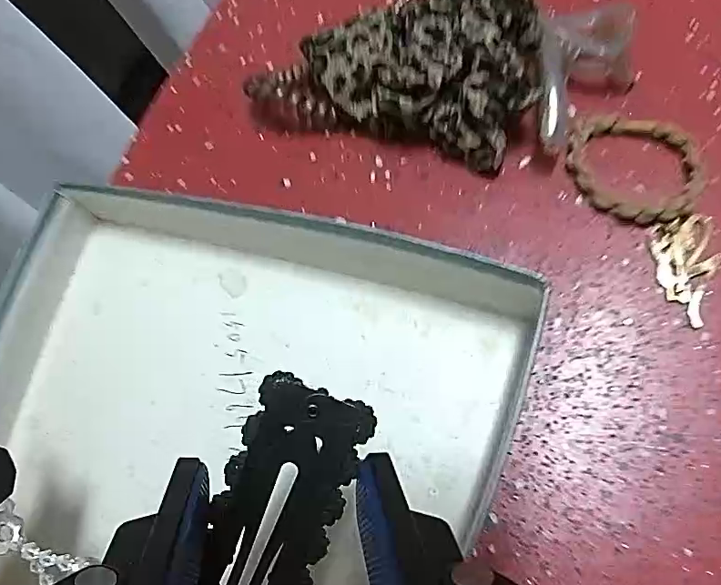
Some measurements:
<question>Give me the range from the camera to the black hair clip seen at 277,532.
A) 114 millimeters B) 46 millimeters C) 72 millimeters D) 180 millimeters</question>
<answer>A)</answer>
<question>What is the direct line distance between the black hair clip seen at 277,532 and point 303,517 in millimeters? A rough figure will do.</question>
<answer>7 millimeters.</answer>
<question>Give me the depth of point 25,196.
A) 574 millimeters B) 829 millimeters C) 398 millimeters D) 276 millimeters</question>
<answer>C)</answer>
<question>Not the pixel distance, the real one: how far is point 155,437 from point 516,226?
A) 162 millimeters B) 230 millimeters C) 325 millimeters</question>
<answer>A)</answer>
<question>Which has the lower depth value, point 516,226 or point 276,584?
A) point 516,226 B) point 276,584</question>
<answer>B)</answer>
